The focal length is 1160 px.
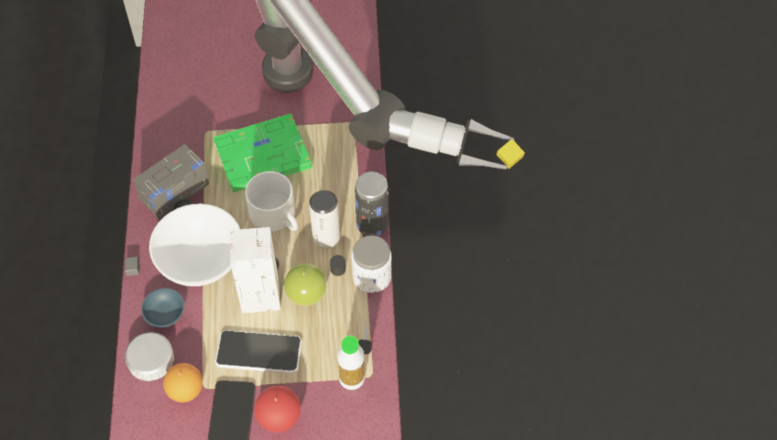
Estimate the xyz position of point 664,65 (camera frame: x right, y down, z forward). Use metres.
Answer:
(0.836, -0.467, 3.515)

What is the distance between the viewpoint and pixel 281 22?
2.32 m

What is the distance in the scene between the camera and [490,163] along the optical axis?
2.27 metres

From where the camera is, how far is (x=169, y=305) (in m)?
2.20

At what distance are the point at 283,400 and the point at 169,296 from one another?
33.6 centimetres

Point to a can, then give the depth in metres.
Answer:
(324, 218), 2.167 metres

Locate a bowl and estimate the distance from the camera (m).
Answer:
[193,245], 2.264 m

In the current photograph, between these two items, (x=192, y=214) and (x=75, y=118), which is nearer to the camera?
(x=192, y=214)

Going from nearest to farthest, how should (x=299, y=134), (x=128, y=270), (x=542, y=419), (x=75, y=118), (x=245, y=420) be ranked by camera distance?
(x=245, y=420) → (x=128, y=270) → (x=299, y=134) → (x=542, y=419) → (x=75, y=118)

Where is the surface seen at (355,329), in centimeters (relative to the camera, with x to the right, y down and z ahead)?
(-6.3, 20.5, 217.3)

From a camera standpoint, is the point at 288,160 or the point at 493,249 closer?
the point at 288,160

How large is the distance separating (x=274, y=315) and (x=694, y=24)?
1.99 meters

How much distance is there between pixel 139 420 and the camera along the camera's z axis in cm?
208.0

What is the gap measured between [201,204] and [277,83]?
34.9 centimetres

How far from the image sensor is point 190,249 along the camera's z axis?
7.410 feet

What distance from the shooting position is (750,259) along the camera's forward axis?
3.16 meters

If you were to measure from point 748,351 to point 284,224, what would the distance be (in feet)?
4.59

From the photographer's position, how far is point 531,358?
3006 mm

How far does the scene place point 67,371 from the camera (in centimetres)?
293.0
